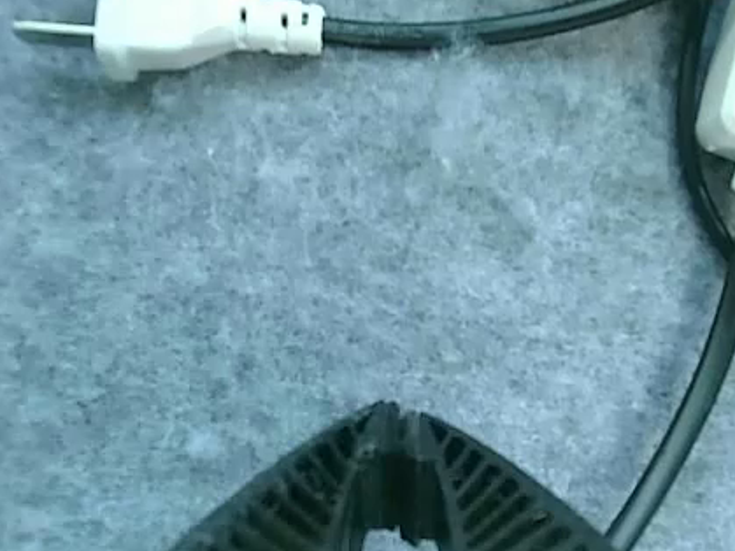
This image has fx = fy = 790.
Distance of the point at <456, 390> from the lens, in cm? 14.4
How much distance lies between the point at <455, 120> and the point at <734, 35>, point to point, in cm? 5.4
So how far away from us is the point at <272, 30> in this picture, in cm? 15.2
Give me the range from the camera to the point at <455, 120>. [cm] 15.2
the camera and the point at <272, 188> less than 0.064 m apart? No
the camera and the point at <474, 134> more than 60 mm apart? Yes
